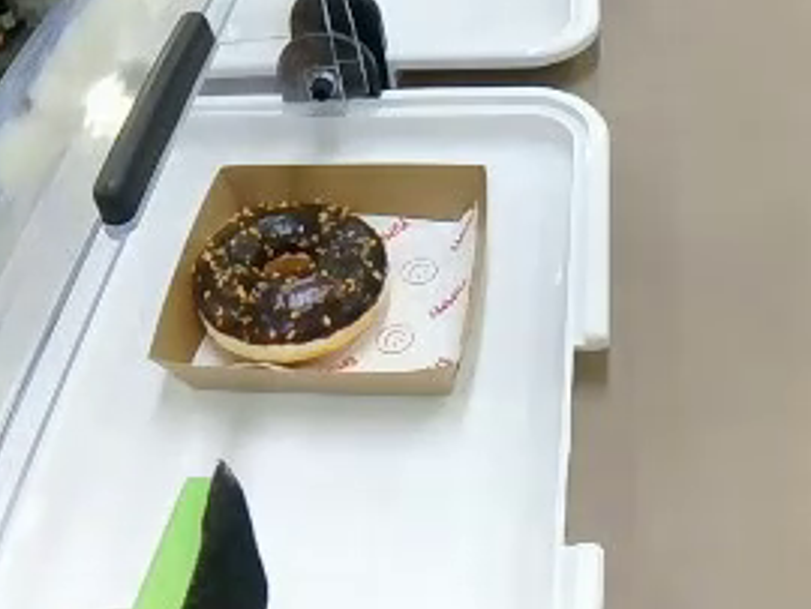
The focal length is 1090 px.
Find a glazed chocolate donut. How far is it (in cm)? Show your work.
Location: (286, 283)
Endpoints: (193, 285), (382, 285)
Span in the image = 382 − 193 = 189 px
Physical span ≈ 8.9 cm
Depth = focal length × physical span ÷ span in the image = 1090 × 8.9 ÷ 189 = 51.3 cm
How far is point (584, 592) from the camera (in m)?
0.375
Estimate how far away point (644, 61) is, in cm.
65.3
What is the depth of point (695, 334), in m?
0.492
